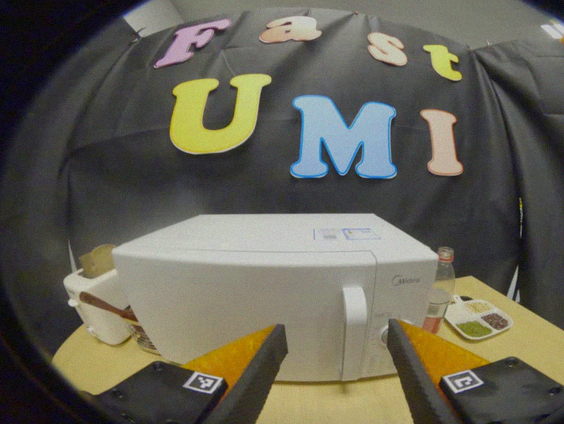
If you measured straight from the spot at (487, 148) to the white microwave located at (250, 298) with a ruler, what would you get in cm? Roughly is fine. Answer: 105
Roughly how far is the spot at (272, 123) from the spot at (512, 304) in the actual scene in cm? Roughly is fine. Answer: 97
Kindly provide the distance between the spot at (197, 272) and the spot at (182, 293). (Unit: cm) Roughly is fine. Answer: 4
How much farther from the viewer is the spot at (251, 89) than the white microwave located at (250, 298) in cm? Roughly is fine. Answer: 42
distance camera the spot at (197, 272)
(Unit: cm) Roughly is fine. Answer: 23
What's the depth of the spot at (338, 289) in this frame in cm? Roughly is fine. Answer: 22
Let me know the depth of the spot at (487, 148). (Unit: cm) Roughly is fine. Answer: 63
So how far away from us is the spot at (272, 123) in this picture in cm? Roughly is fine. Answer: 69
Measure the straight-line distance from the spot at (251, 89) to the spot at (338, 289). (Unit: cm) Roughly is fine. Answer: 72
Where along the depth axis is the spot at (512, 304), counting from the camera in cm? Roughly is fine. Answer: 32
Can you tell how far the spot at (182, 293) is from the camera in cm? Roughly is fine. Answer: 24
